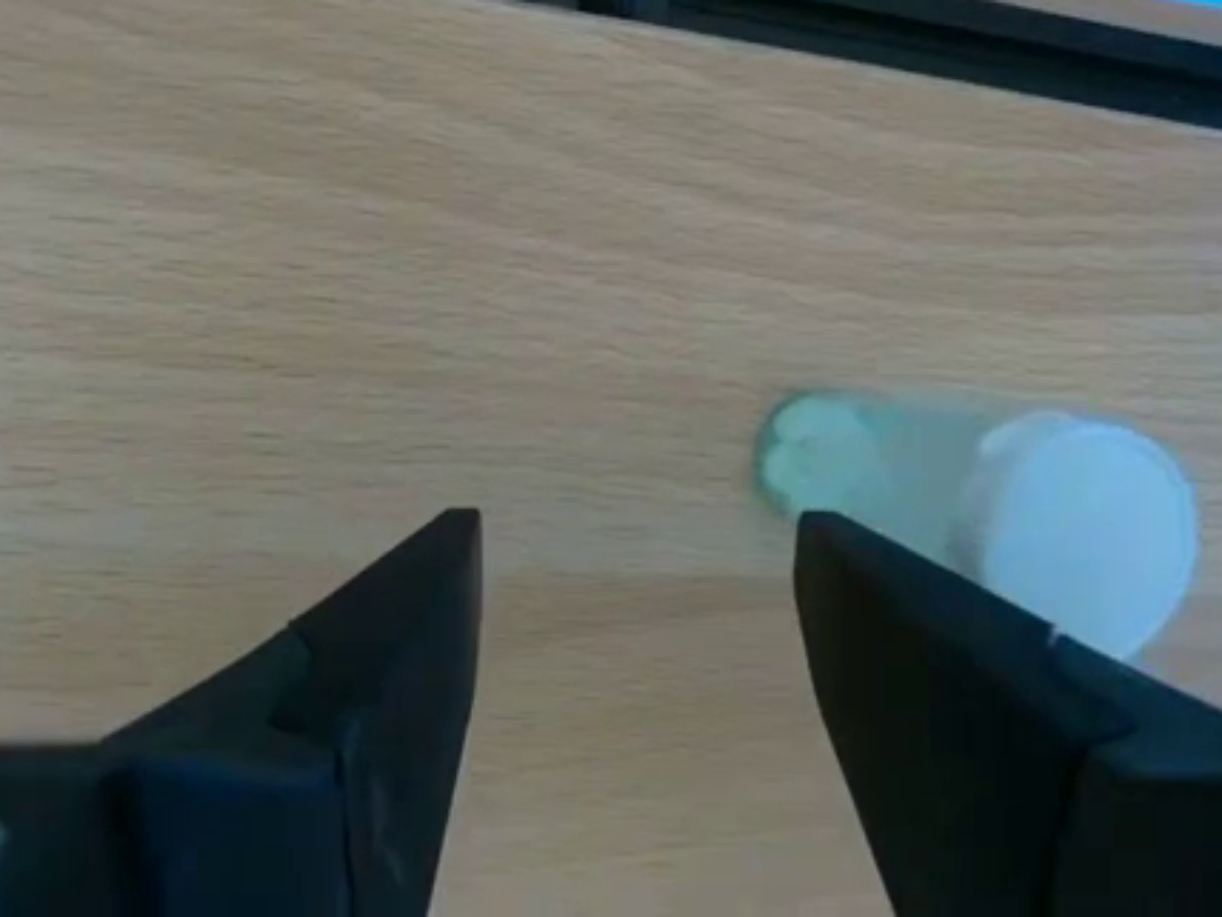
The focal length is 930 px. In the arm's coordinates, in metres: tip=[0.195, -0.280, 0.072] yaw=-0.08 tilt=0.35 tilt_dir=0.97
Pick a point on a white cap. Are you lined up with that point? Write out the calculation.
White cap: pixel (977, 501)
Spot straight below the gripper: (590, 506)
Error right in the picture ≈ 0.029 m
Error up in the picture ≈ 0.009 m
Picture right, in the arm's axes = (cos(yaw), sin(yaw)) = (cos(-0.08), sin(-0.08)) = (0.997, -0.080)
Picture up, in the arm's axes = (-sin(yaw), cos(yaw)) = (0.080, 0.997)
Move = error right × picture right + error up × picture up = 0.029 × (0.997, -0.080) + 0.009 × (0.080, 0.997) = (0.030, 0.007) m
Target = tip + move = (0.195, -0.280) + (0.030, 0.007) = (0.225, -0.273) m
Distance to move = √(0.030² + 0.007²) = 0.031 m
Lined up (within 0.02 m)? 0.031 ≥ 0.02, so no
